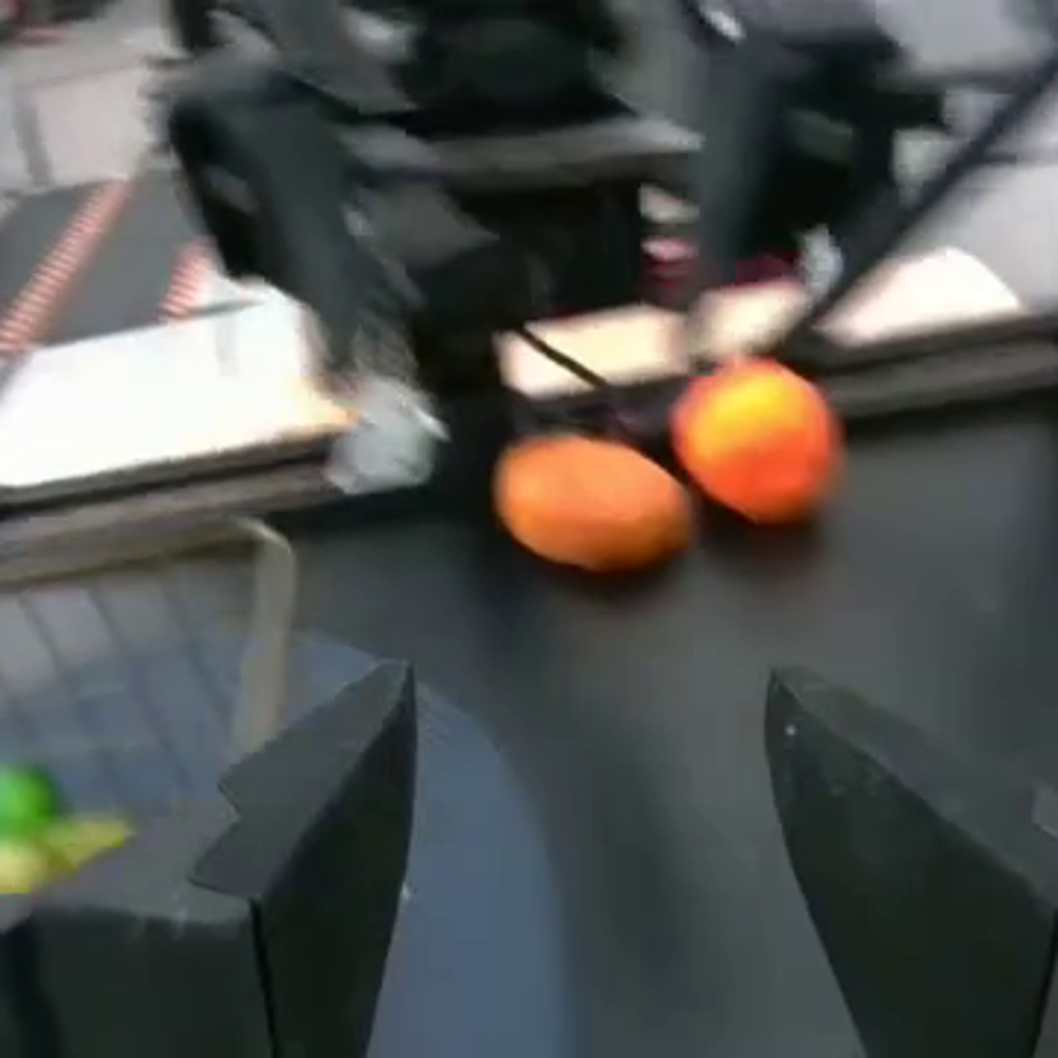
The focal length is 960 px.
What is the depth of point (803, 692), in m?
0.096
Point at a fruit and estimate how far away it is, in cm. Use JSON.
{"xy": [595, 504], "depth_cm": 45.6}
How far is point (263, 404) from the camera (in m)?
0.641
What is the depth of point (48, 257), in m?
3.000
